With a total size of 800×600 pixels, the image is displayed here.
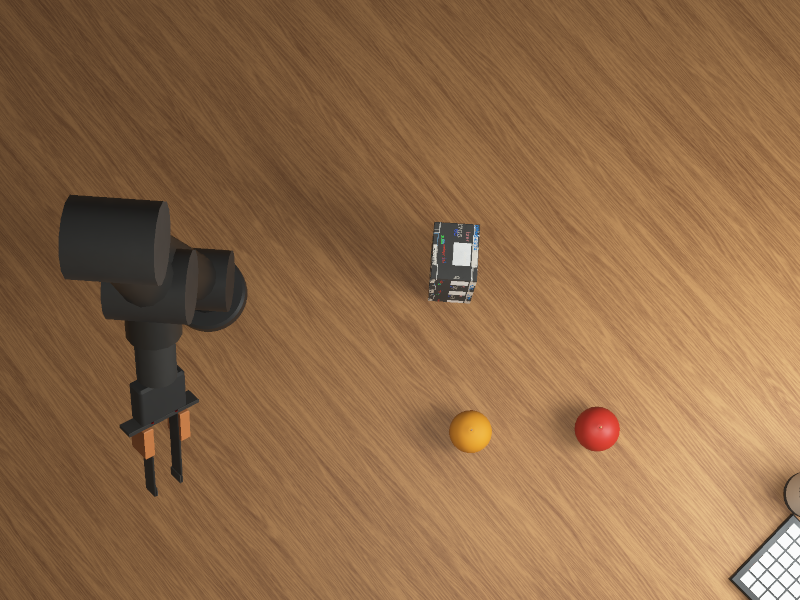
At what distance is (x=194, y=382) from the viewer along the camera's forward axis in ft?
6.583

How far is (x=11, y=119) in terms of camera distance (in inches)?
81.49

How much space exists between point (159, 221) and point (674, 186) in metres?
0.952

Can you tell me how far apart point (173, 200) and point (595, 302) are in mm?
638

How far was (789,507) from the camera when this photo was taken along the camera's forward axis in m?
1.963

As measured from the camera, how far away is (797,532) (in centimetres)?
195.6

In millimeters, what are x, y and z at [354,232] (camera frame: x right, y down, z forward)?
(-67, -99, 2042)

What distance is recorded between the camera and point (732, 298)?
6.649 ft

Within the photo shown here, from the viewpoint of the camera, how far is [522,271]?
2033 millimetres

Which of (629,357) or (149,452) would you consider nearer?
(149,452)

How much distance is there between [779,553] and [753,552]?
36 mm

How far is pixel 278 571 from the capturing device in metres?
1.963

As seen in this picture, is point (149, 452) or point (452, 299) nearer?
point (149, 452)

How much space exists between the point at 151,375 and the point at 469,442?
52.0cm

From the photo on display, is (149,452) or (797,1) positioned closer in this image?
(149,452)

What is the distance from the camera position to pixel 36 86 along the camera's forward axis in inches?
81.82

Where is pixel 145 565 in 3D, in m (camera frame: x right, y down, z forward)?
(-0.360, 0.376, 1.965)

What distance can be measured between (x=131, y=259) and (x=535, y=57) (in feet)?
3.069

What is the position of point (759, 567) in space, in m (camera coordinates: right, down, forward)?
(0.505, 0.375, 1.948)

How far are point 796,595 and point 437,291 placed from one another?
2.159ft

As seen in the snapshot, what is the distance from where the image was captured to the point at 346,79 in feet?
6.824
